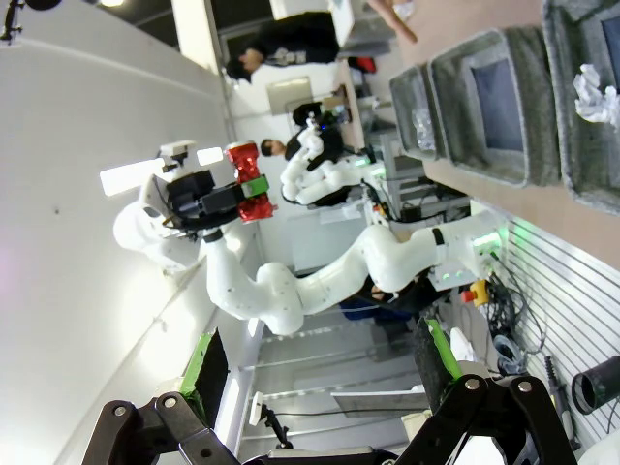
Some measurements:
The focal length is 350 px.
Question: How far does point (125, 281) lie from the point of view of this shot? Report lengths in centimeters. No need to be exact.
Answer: 236 centimeters.

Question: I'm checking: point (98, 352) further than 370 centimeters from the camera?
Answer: No.

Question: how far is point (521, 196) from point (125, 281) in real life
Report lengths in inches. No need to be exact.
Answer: 99 inches.

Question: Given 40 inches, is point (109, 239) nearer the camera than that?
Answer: No.

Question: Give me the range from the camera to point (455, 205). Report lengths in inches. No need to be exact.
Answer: 99 inches.

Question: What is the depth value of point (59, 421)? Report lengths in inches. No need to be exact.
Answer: 52 inches.

